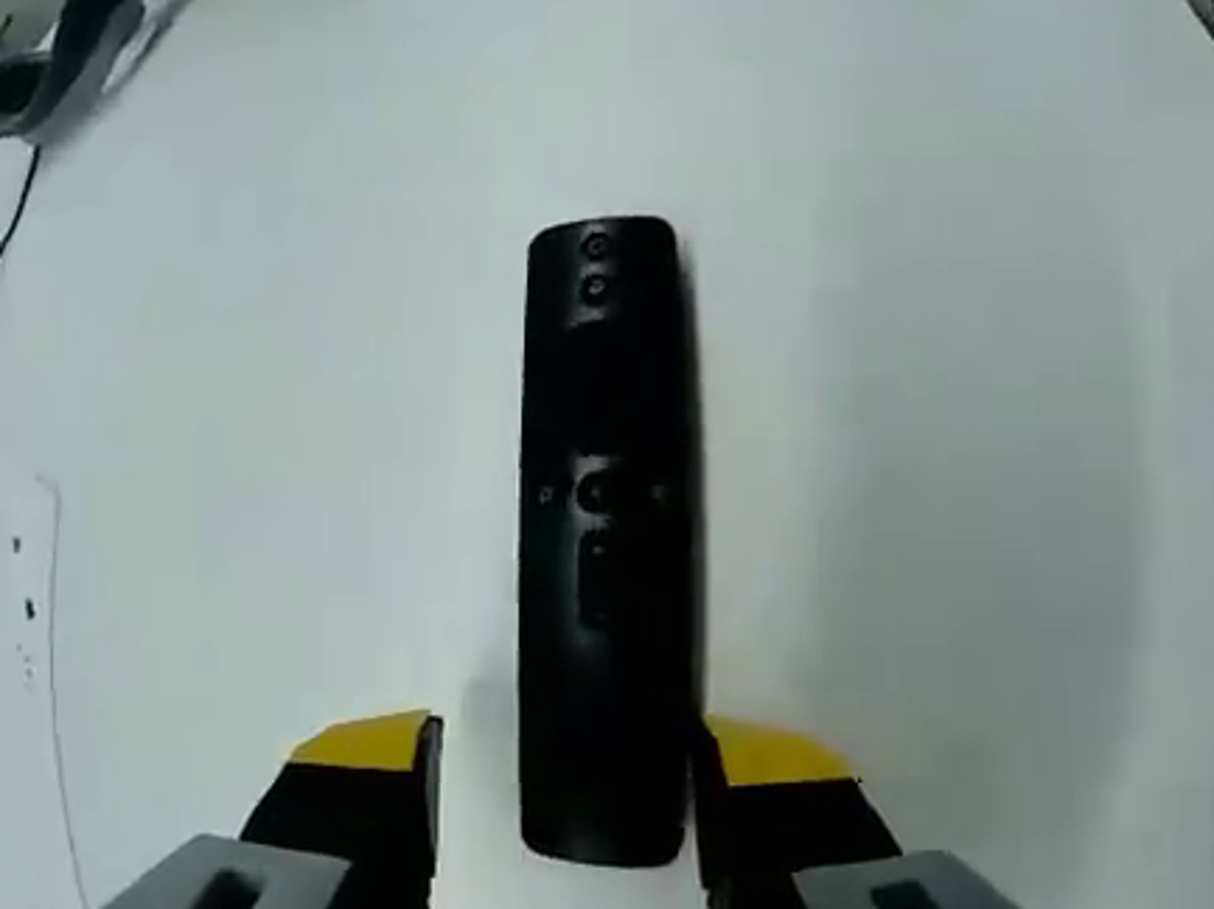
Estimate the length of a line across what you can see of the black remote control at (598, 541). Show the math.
True span ~ 3.9 cm
Edges: (520, 541), (691, 541)
Span in pixels = 691 - 520 = 171 px
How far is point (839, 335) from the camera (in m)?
0.14
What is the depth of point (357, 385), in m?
0.16
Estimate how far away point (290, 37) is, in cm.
22.0
